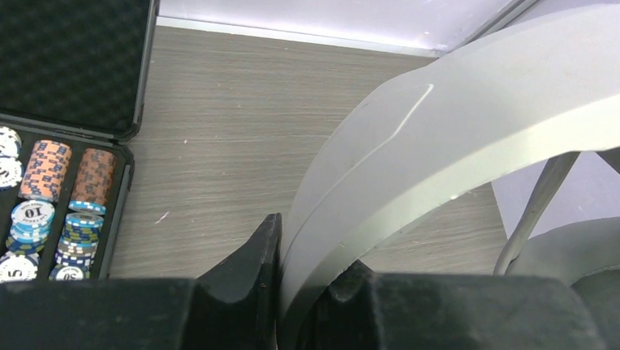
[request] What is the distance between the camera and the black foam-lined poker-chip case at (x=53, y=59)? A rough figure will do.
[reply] 41 centimeters, roughly.
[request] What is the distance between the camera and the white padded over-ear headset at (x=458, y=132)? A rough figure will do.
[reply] 7 centimeters, roughly.
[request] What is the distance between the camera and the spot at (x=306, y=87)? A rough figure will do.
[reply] 66 centimeters, roughly.
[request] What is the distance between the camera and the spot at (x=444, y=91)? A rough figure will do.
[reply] 7 centimeters, roughly.
